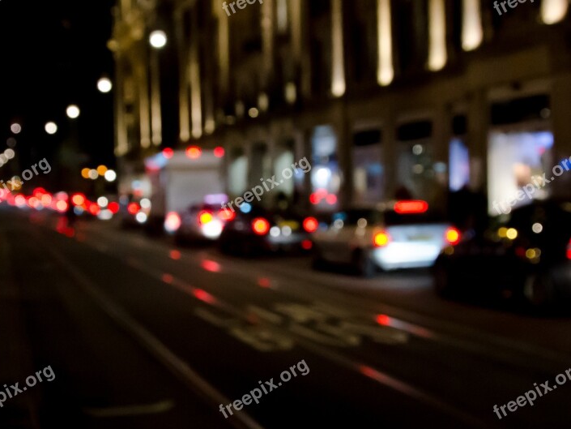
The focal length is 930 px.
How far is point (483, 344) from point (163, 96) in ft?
219

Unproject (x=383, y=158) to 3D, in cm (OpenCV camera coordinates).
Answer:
(346, -197, 3287)

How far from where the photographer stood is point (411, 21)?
102 feet

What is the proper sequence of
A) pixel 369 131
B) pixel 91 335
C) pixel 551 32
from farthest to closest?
pixel 369 131, pixel 551 32, pixel 91 335

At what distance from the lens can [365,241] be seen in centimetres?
1884

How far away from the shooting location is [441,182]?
28295mm

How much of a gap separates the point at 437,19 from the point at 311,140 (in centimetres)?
1232

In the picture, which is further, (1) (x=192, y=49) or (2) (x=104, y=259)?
(1) (x=192, y=49)

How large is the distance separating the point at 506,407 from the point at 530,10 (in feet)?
55.3

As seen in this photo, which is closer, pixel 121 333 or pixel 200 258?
pixel 121 333

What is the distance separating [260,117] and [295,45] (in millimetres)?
5285

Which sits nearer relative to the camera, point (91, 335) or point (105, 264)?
point (91, 335)

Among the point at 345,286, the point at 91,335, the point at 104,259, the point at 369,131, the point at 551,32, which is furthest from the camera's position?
the point at 369,131

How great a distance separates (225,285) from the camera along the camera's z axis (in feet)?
61.3

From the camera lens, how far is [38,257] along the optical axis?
27566 mm

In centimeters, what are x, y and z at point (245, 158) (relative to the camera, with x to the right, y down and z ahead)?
(-213, -299, 4988)

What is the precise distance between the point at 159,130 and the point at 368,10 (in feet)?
147

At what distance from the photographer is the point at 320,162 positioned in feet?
130

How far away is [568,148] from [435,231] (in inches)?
200

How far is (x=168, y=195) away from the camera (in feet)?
109

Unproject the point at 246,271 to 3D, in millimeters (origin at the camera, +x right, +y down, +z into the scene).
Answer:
(-906, 1321, 21688)

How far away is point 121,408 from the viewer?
816 centimetres

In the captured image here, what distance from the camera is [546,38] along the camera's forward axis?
2181 centimetres
